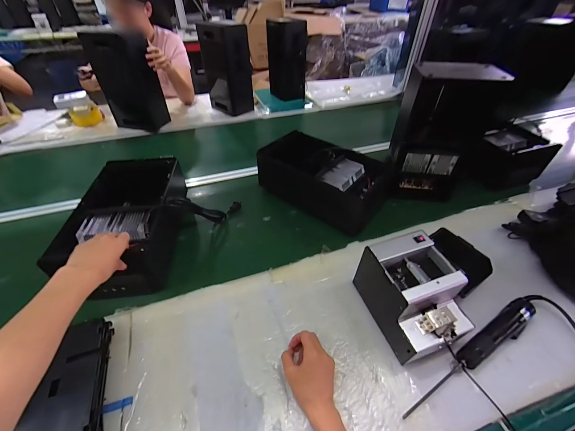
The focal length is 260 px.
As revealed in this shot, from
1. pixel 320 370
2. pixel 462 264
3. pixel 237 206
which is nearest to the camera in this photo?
pixel 320 370

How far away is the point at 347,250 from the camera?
0.663 m

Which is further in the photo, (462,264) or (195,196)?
(195,196)

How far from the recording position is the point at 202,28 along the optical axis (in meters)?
1.098

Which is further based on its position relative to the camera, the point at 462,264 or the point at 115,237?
the point at 462,264

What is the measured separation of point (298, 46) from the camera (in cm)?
126.7

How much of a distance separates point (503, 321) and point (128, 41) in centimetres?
135.1

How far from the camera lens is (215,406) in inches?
17.00

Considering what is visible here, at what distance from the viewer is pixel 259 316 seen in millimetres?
539

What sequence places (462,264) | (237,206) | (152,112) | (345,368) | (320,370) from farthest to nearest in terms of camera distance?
(152,112) > (237,206) > (462,264) > (345,368) > (320,370)

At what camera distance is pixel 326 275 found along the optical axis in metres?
0.607

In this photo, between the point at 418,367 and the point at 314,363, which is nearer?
the point at 314,363

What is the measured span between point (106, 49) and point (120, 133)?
31.0 centimetres

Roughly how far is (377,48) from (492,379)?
6.992 ft

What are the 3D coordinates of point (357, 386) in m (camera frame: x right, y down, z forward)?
(0.120, 0.296, 0.454)

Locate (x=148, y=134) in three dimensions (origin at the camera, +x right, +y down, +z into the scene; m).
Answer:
(-0.598, -0.347, 1.127)

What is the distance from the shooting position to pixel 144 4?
1169 mm

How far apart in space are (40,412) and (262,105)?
1390 mm

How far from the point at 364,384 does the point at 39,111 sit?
1.763m

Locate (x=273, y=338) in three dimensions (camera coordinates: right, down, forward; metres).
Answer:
(-0.028, 0.239, 0.510)

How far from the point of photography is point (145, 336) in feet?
1.679

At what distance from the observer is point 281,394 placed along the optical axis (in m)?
0.445

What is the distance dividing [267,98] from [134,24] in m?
0.678
